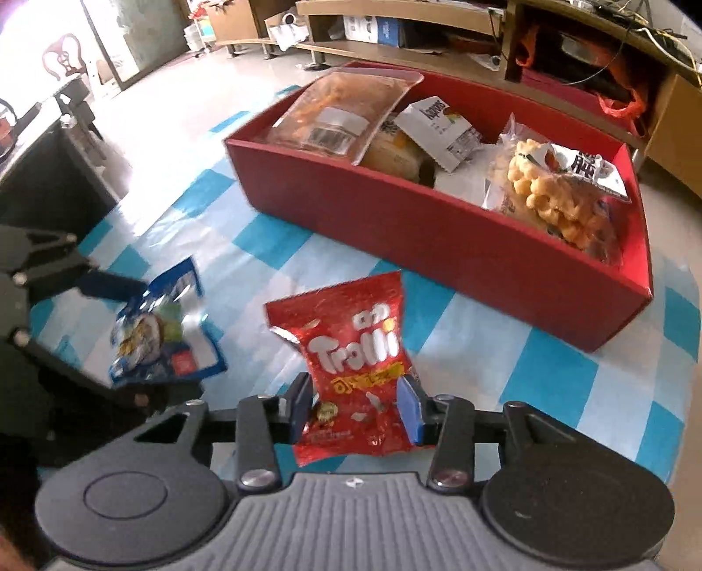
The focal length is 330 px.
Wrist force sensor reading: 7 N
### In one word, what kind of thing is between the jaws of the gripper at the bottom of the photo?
Packet

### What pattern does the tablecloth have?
Blue and white checks

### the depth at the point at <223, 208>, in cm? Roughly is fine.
26 cm

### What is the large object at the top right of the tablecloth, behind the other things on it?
An open red box

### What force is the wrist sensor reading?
The wrist force sensor reads 7 N.

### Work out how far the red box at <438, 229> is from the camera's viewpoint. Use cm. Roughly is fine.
17 cm

